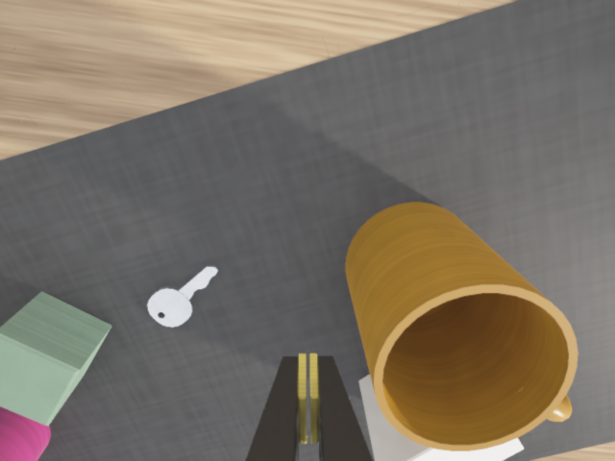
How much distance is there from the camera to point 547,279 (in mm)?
234

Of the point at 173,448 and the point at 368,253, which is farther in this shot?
the point at 173,448

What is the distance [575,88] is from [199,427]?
0.277m

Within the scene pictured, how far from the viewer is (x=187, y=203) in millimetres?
213

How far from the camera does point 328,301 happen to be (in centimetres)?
23.5

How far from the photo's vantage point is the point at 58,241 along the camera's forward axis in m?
0.219

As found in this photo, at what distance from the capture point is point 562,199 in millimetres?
217

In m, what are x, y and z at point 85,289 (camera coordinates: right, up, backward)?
(-0.120, -0.032, -0.229)

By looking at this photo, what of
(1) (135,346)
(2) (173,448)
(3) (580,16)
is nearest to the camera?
(3) (580,16)

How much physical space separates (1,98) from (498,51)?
0.743 feet

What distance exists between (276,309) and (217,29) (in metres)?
0.143

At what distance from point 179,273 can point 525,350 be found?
0.549ft

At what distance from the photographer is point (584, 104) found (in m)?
0.201

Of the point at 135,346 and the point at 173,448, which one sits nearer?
the point at 135,346

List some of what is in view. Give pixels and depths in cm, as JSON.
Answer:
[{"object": "mug", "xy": [461, 344], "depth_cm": 20.4}, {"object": "block", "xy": [45, 355], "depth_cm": 19.7}, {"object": "key", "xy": [178, 299], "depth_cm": 22.9}]

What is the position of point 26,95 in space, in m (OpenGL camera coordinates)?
(-0.128, 0.062, -0.194)

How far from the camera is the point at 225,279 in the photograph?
22.9cm

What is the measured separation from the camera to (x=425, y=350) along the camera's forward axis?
0.687ft
